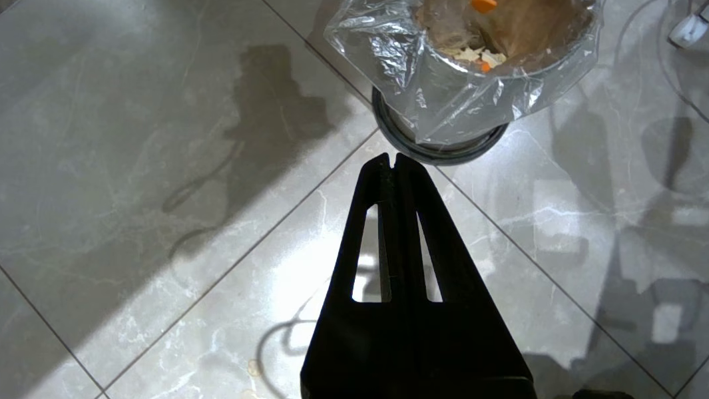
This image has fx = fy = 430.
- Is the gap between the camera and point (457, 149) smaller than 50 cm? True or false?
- false
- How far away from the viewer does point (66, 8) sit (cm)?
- about 74.7 cm
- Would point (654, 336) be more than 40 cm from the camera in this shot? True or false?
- true
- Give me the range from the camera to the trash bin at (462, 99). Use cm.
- about 40.2 cm
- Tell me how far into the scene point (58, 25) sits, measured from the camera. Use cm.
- about 74.1 cm
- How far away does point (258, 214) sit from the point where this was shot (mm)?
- about 692 mm
